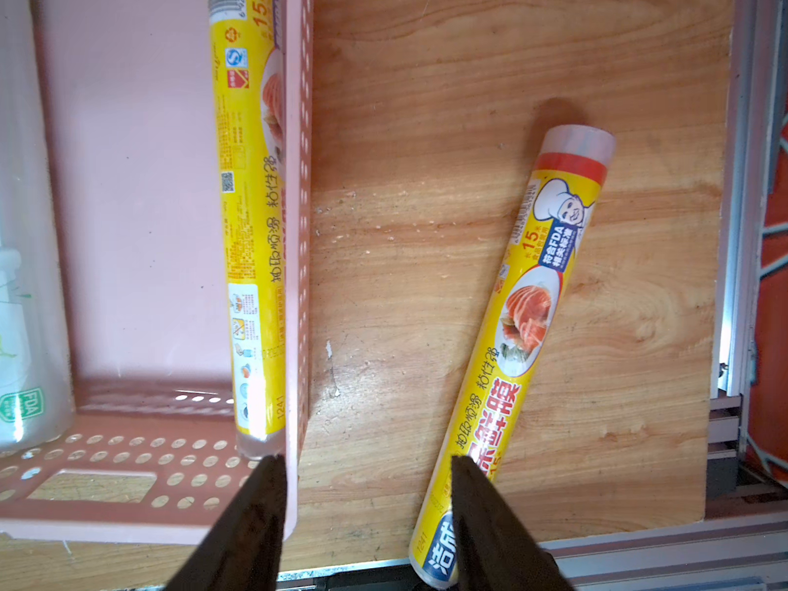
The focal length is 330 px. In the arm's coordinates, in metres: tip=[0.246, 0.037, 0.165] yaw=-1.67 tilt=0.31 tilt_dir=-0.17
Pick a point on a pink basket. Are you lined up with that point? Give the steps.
Pink basket: at (152, 432)
Going straight down, the gripper lands at: (373, 329)
Gap right in the image ≈ -0.160 m
Gap up in the image ≈ -0.068 m
Image right, in the arm's axes = (cos(yaw), sin(yaw)) = (cos(-1.67), sin(-1.67)) = (-0.099, -0.995)
Image up, in the arm's axes = (-sin(yaw), cos(yaw)) = (0.995, -0.099)
Move = gap right × image right + gap up × image up = -0.160 × (-0.099, -0.995) + (-0.068) × (0.995, -0.099) = (-0.052, 0.166) m
Target = tip + move = (0.246, 0.037) + (-0.052, 0.166) = (0.194, 0.203) m
Length of the move = √((-0.052)² + 0.166²) = 0.174 m
Lined up (within 0.02 m)? 0.174 ≥ 0.02, so no
